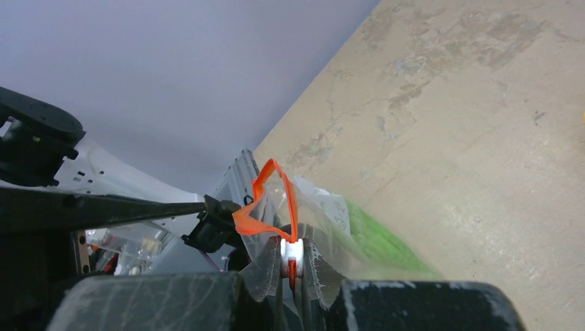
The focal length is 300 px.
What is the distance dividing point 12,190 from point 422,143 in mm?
429

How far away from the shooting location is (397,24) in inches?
23.55

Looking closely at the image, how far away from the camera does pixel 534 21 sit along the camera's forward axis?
0.390 metres

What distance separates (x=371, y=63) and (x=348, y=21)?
0.569 feet

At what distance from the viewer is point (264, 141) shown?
2.534 ft

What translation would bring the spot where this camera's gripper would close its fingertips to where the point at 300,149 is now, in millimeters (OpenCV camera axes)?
(8, -79, 496)

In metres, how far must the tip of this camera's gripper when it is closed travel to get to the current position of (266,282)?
0.063

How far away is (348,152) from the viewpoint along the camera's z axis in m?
0.532

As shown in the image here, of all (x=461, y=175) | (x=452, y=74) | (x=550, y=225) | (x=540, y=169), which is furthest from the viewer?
(x=452, y=74)

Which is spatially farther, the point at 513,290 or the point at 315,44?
the point at 315,44

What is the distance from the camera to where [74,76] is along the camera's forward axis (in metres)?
0.594

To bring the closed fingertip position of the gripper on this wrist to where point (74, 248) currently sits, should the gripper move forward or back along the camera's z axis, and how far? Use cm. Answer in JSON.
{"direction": "forward", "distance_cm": 4.9}

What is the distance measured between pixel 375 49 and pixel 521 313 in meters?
0.652

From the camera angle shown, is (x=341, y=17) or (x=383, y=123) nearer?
(x=383, y=123)

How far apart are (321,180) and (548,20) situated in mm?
387

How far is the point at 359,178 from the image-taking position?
1.588 ft

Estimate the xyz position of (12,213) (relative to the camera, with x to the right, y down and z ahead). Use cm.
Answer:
(-13.1, 2.0, 13.6)

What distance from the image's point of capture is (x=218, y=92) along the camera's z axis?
2.313 feet

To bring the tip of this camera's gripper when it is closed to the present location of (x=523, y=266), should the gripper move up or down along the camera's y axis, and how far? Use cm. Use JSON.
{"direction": "down", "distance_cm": 5.8}

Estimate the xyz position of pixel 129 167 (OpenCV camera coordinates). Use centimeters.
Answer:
(-24.7, -0.3, 43.7)

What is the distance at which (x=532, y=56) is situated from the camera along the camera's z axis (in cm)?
37.1

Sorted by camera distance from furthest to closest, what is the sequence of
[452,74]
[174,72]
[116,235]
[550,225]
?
[116,235]
[174,72]
[452,74]
[550,225]

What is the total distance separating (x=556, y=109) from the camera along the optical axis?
325 millimetres

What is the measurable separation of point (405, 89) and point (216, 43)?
410 millimetres

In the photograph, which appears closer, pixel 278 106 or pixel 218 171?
pixel 278 106

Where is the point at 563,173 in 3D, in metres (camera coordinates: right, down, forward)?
(0.265, 0.004, 0.295)
